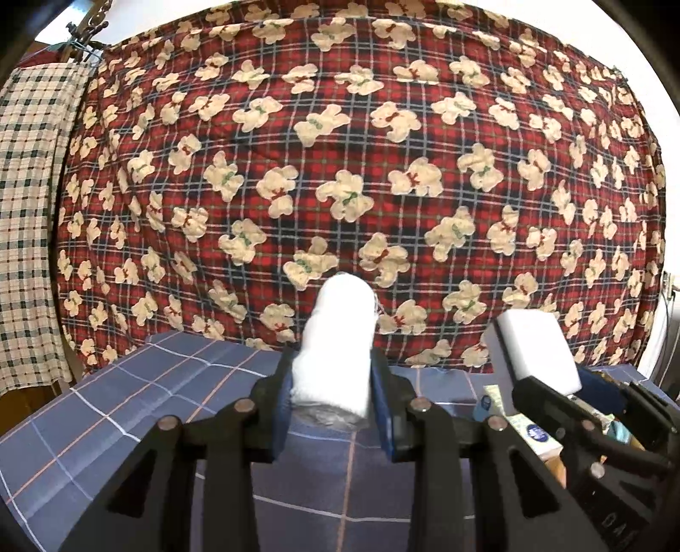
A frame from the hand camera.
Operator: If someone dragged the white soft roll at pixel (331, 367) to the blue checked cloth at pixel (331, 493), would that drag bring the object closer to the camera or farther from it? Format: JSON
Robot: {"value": "farther"}
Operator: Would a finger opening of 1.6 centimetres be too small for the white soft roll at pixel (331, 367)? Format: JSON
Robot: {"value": true}
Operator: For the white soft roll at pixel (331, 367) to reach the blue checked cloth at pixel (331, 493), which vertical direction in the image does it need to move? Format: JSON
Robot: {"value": "down"}
